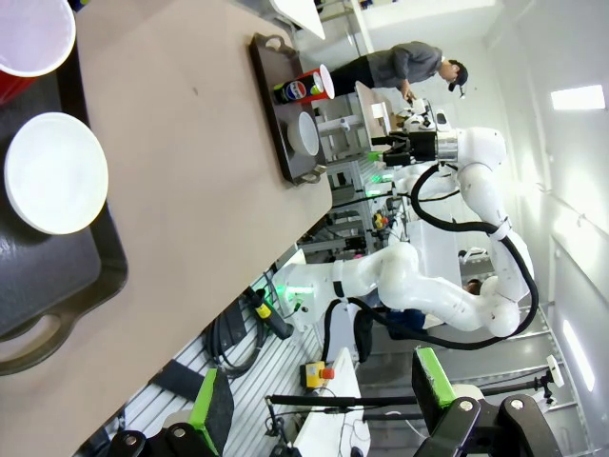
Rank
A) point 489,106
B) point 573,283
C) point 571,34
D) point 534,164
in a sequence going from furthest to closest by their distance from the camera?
point 489,106
point 534,164
point 573,283
point 571,34

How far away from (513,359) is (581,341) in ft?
2.81

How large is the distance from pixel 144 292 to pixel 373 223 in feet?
6.99

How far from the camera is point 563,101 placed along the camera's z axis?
2.58 m

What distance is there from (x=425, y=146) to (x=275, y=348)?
0.66 meters

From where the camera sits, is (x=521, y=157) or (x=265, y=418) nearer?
(x=265, y=418)

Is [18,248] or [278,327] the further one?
[278,327]

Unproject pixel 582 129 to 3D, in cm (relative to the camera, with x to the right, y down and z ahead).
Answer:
(264.5, -98.5, 240.1)

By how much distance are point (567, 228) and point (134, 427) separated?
4.03 meters

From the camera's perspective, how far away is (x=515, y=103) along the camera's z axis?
11.726ft

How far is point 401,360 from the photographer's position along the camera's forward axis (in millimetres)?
3711

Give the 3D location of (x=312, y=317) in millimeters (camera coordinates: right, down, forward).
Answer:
(26, 259, 1049)

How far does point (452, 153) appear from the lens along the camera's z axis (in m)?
0.76

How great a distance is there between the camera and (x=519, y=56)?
314.7 centimetres

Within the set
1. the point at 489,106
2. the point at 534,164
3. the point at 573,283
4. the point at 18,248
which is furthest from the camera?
the point at 489,106

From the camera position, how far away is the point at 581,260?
271.9 centimetres

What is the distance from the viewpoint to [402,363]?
3670mm

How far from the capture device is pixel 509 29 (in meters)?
3.13

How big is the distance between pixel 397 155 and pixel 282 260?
0.47 meters

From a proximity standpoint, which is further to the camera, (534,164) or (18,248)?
(534,164)

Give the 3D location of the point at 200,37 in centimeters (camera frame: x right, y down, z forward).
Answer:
(-19.4, -36.5, 55.2)

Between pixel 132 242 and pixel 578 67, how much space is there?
3636 mm

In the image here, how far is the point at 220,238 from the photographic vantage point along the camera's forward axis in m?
0.55
